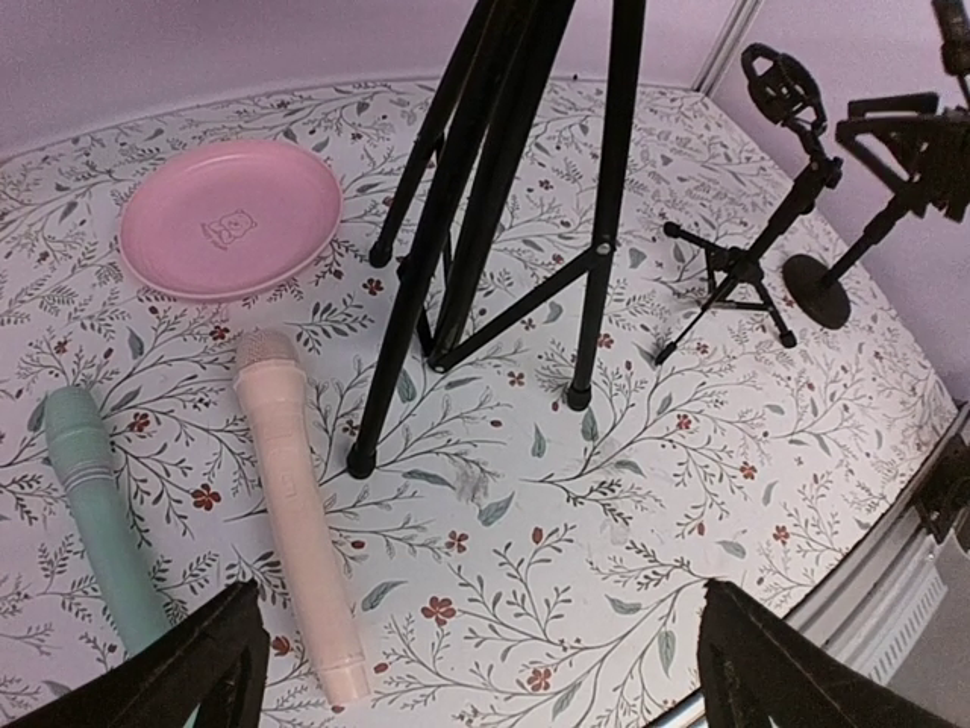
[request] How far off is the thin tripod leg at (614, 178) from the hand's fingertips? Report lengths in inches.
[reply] Roughly 7.8 in
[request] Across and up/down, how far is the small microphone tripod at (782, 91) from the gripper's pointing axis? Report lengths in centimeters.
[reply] 24.1 cm to the right / 13.8 cm up
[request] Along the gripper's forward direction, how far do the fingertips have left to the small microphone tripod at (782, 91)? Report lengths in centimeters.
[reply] Roughly 32.7 cm
